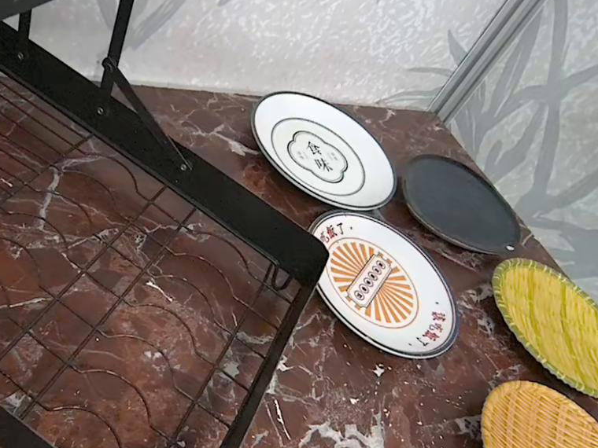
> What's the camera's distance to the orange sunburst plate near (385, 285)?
23.6 inches
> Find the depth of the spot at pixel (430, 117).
37.5 inches
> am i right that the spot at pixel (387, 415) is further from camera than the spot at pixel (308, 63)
no
